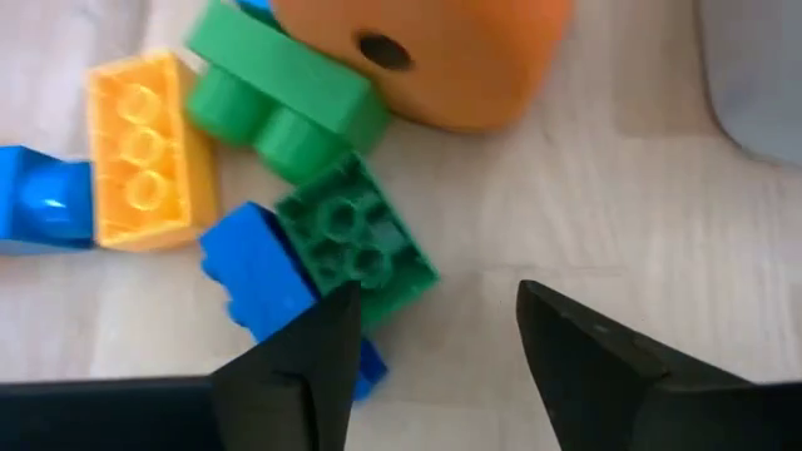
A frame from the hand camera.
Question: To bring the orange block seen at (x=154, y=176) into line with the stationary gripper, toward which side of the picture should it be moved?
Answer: right

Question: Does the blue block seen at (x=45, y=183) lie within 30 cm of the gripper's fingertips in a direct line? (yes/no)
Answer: yes

